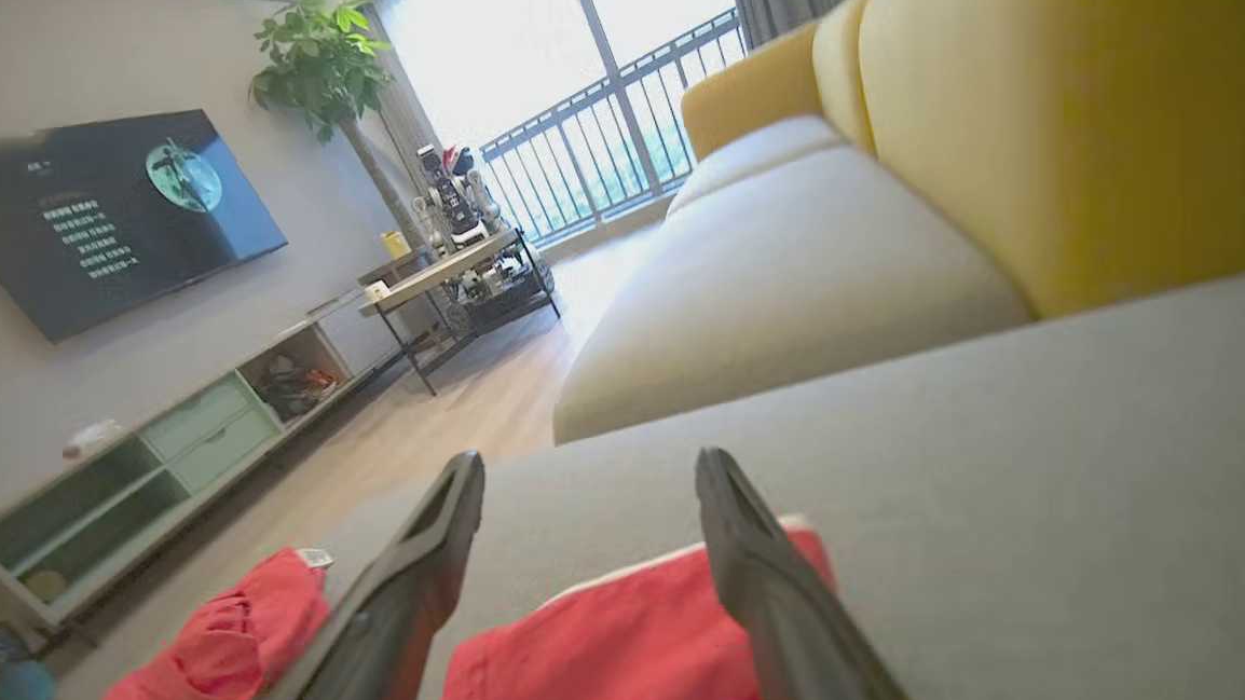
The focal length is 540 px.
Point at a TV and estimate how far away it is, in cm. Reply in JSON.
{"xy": [108, 208], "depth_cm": 191.3}
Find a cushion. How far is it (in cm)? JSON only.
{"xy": [812, 278], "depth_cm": 65.3}
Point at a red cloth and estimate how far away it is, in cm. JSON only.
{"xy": [247, 634], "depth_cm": 38.5}
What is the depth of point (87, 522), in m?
1.59
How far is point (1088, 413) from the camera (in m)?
0.26
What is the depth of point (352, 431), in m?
2.19
